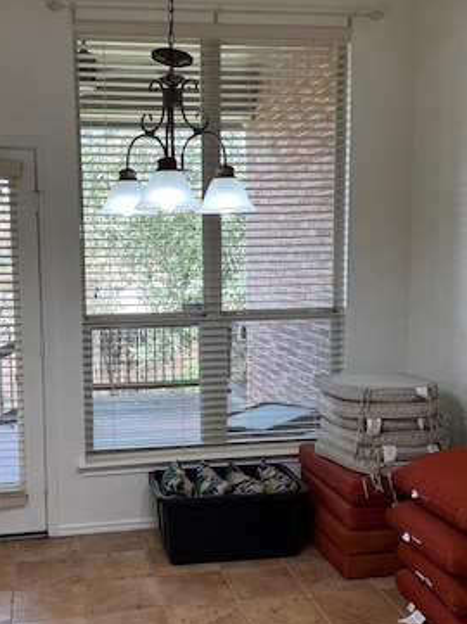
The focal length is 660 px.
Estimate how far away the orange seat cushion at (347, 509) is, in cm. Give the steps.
Endpoints: (307, 487), (389, 527)
Real span ≈ 40.3 cm
Apparent span = √((389 − 307)² + (527 − 487)²) = 91 px
Depth = focal length × real span / apparent span = 660 × 40.3 / 91 = 292.3 cm
